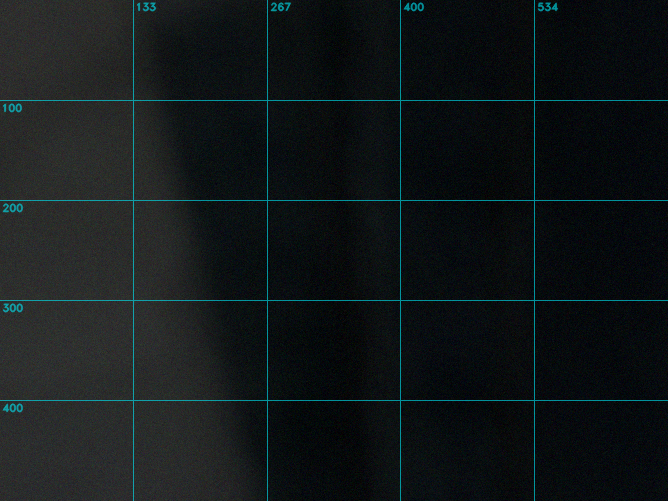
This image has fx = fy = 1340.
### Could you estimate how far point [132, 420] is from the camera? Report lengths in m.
0.160 metres.

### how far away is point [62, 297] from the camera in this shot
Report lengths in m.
0.158 metres.

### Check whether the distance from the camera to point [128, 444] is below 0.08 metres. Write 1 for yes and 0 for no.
0

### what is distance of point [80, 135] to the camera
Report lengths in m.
0.157 metres.

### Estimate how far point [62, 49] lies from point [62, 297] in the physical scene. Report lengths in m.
0.029 metres.

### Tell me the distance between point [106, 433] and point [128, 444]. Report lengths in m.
0.003 metres.

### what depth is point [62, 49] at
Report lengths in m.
0.156 metres.

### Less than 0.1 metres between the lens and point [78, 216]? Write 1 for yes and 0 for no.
0

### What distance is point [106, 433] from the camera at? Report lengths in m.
0.160 metres.

